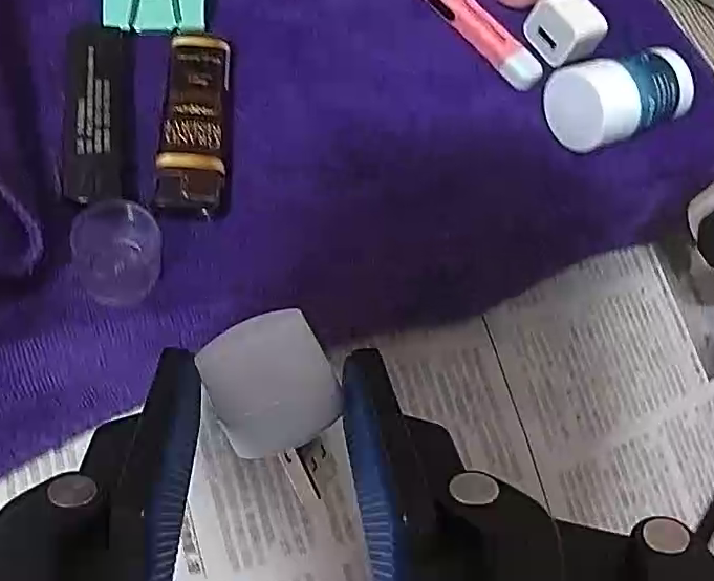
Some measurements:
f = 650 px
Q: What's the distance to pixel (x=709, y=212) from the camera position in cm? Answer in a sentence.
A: The distance between the camera and pixel (x=709, y=212) comes out to 17.6 centimetres.
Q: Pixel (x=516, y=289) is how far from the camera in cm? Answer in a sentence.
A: Pixel (x=516, y=289) is at a depth of 23.1 centimetres.
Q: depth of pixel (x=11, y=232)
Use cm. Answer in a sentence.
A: Pixel (x=11, y=232) sits 16.8 centimetres from the camera.
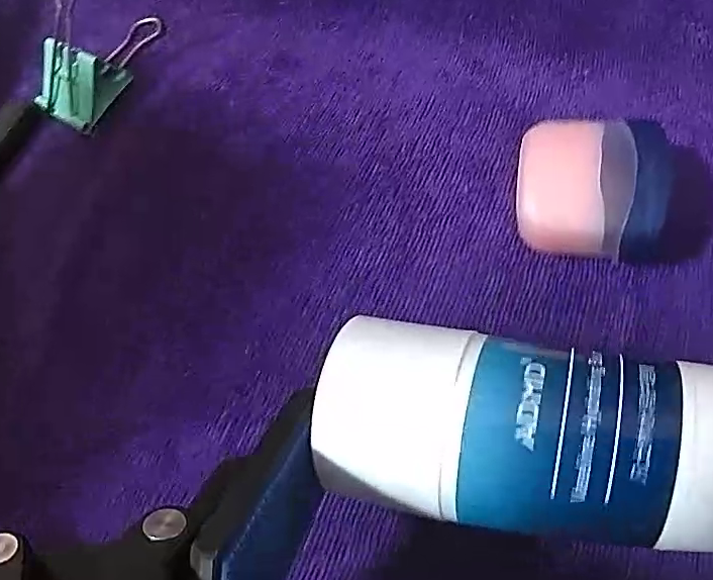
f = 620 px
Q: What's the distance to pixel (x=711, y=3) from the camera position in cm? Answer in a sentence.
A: The distance between the camera and pixel (x=711, y=3) comes out to 13.1 centimetres.
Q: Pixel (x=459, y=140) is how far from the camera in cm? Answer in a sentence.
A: Pixel (x=459, y=140) is at a depth of 16.3 centimetres.
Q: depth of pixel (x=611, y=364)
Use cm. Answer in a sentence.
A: Pixel (x=611, y=364) sits 9.6 centimetres from the camera.
